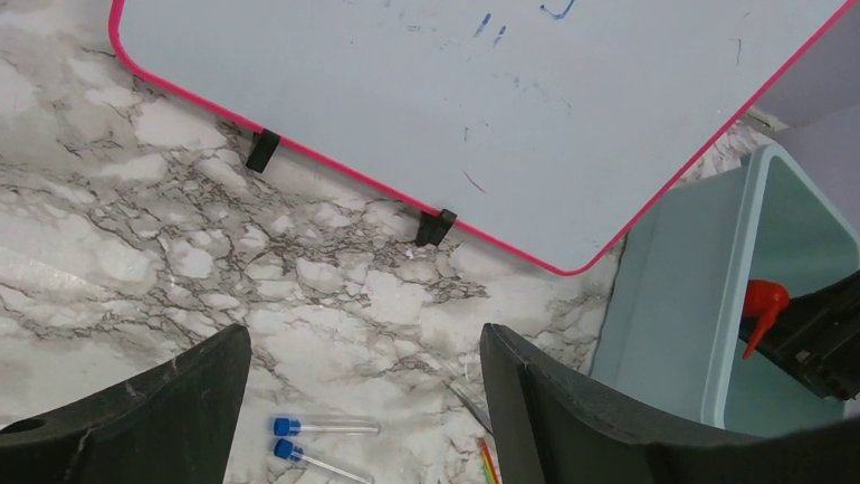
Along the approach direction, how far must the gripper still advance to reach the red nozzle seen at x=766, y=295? ~0.168 m
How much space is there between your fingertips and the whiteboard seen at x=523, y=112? ~0.264 m
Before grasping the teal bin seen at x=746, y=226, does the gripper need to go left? No
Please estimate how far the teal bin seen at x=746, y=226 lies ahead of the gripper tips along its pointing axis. ~0.210 m
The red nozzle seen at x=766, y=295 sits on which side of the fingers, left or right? Right
